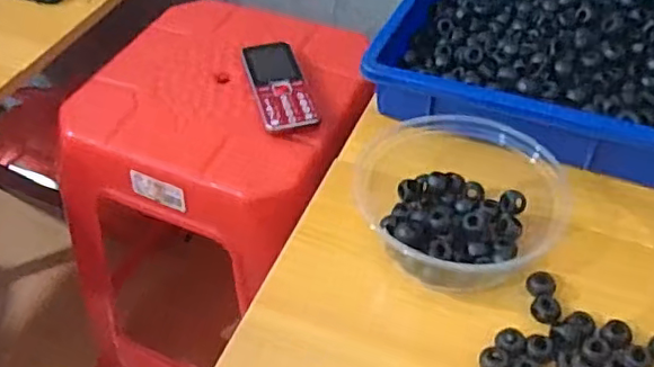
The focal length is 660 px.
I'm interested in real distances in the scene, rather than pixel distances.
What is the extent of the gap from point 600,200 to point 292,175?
23.9 cm

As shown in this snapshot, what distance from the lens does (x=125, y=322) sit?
104.0 cm

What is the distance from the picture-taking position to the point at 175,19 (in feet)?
2.464

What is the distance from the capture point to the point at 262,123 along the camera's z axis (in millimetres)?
616

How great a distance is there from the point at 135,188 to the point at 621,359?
426 mm

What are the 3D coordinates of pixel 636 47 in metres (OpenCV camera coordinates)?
(0.246, -0.110, 0.553)

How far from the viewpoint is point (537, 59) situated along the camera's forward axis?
1.751ft

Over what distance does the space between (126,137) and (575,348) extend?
425 mm

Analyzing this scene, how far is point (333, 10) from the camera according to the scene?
811 millimetres

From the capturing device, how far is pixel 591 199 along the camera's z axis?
0.512m

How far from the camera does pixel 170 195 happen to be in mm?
615

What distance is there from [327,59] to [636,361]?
1.394 ft

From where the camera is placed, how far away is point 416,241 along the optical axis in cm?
45.8

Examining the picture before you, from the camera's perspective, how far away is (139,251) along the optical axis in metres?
1.023

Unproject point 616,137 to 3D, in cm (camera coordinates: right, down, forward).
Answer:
(20.7, -3.4, 49.8)

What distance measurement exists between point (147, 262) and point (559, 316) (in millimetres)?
755

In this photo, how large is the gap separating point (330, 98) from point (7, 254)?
1.515 meters

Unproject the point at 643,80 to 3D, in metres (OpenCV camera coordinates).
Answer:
(0.246, -0.082, 0.543)
